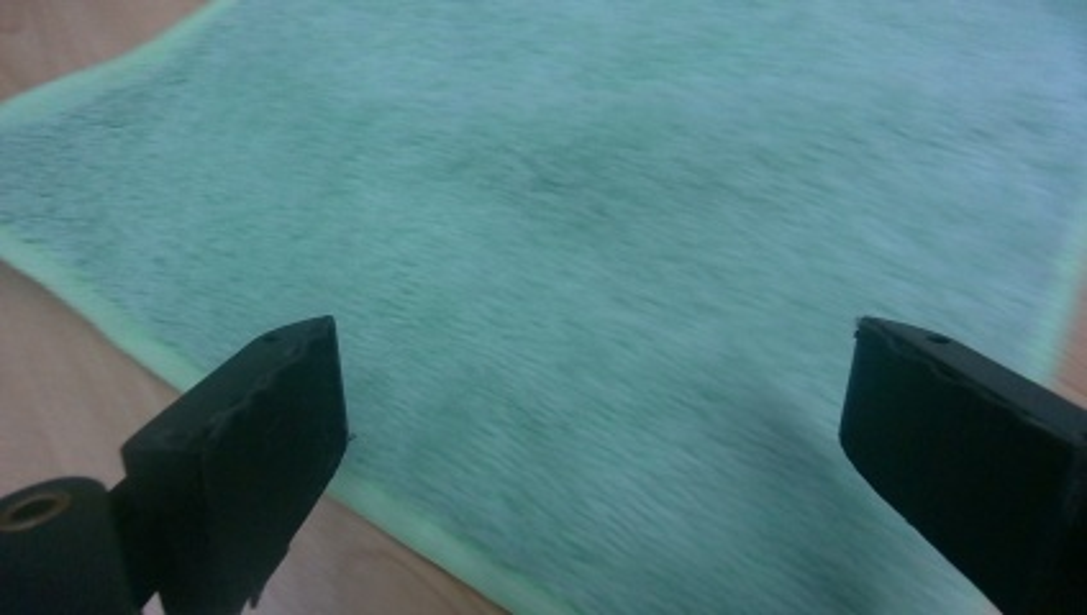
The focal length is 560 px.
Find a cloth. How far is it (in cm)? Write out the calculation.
Location: (616, 193)
Edges: (78, 307), (1065, 307)
Span in the image = 1065 − 78 = 987 px
True span ≈ 23.6 cm
Distance from the camera = focal length × true span / span in the image = 560 × 23.6 / 987 = 13.4 cm
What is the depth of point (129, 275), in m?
0.142
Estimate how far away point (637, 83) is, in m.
0.160
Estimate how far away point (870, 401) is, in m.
0.085
